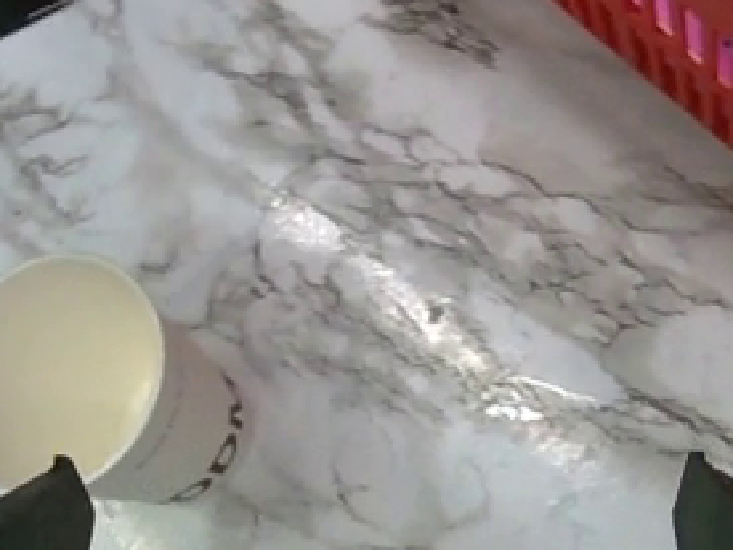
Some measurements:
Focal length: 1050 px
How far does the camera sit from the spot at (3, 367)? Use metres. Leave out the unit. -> 0.382
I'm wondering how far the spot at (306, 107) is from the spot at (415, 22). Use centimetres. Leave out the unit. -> 6.5
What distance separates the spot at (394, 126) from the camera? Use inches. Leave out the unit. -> 19.1
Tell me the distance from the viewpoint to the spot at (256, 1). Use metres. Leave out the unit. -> 0.532
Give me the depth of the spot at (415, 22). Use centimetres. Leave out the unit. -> 50.2
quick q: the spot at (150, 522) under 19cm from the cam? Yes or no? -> No
